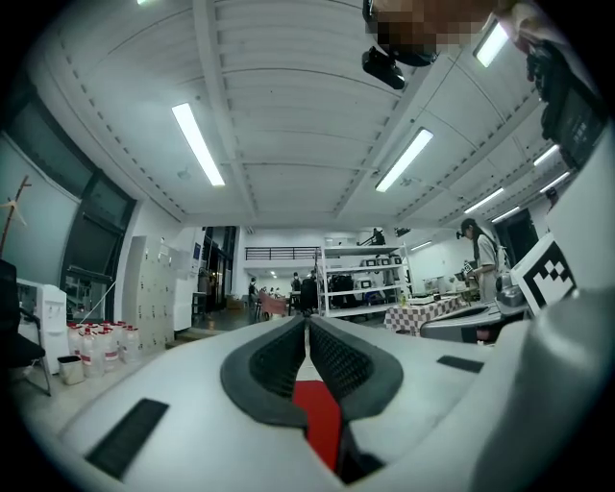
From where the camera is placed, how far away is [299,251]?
223.82 inches

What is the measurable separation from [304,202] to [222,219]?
6.561 feet

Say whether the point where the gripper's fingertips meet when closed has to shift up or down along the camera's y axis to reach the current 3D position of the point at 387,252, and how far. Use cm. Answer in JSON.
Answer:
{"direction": "down", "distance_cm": 16.2}

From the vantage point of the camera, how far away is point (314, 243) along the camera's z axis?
5.877 m

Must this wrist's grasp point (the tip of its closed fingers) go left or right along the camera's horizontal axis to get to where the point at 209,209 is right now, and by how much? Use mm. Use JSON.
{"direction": "left", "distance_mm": 2350}

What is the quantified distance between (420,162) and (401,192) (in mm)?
904

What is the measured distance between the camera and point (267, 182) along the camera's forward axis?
2456 mm

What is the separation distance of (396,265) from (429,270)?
3.683 meters

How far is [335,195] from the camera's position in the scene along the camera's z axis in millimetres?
2987

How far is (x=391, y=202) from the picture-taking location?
3.205 metres

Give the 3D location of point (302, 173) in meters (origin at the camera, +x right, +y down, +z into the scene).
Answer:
(-0.086, -1.199, 2.334)

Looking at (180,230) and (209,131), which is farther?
(180,230)

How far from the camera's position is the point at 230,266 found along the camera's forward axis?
16.982ft

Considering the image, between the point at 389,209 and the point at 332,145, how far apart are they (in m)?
2.602

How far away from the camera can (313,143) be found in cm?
178.4

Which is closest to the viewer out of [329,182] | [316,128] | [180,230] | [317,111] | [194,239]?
[317,111]

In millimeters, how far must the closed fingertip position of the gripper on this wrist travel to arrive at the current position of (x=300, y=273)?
5856

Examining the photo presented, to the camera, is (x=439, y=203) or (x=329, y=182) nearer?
(x=329, y=182)

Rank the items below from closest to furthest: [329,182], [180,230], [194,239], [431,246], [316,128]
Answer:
[316,128], [329,182], [180,230], [194,239], [431,246]

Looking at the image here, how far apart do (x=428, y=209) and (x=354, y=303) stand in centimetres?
333.8

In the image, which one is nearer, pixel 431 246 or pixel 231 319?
pixel 231 319

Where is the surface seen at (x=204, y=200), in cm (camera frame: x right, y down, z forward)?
(-222.8, -93.4, 268.3)

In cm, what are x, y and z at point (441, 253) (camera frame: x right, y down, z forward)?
(520.3, 38.1, 442.1)

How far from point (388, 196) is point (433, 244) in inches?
147.96

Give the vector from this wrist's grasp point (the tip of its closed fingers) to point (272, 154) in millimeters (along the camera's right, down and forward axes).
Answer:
(-518, -1364, 1790)

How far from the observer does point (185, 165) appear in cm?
176.5

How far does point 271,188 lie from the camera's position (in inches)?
104.09
